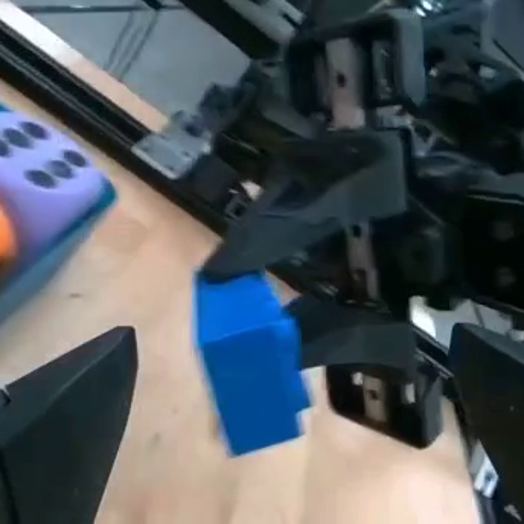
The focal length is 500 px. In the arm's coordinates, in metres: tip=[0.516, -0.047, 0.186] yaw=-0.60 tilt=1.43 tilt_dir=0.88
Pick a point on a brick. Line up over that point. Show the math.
Brick: pixel (249, 355)
Going straight down, the gripper lands: below the picture
Offset right in the picture ≈ -0.001 m
Offset up in the picture ≈ 0.008 m
Picture right, in the arm's axes = (cos(yaw), sin(yaw)) = (cos(-0.60), sin(-0.60)) = (0.825, -0.565)
Picture up, in the arm's axes = (-sin(yaw), cos(yaw)) = (0.565, 0.825)
Move = offset right × picture right + offset up × picture up = -0.001 × (0.825, -0.565) + 0.008 × (0.565, 0.825) = (0.004, 0.007) m
Goal = tip + move = (0.516, -0.047) + (0.004, 0.007) = (0.520, -0.040) m
Distance to move = √(0.004² + 0.007²) = 0.008 m
Lined up to begin with (within 0.02 m)? 0.008 < 0.02, so yes
